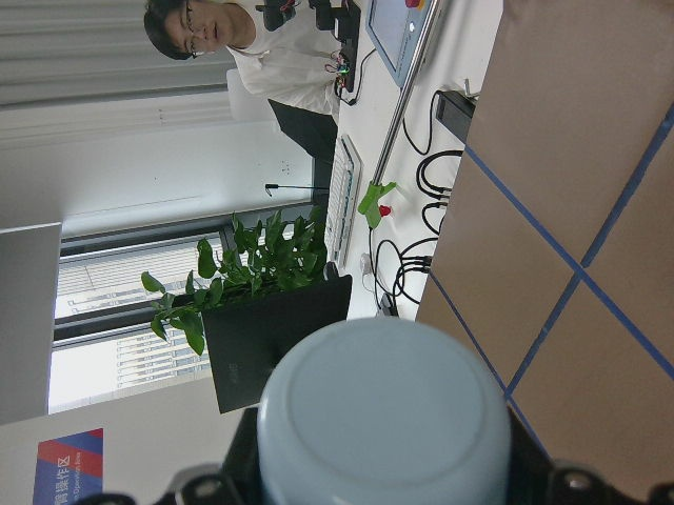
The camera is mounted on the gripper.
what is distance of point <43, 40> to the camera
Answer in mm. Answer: 2893 millimetres.
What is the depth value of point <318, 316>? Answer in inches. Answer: 42.4 inches.
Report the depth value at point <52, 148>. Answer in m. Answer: 3.265 metres.
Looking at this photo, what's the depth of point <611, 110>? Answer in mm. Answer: 427 millimetres.
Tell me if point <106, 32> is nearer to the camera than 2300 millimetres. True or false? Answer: False.
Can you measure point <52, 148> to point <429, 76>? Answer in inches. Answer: 126.3 inches.
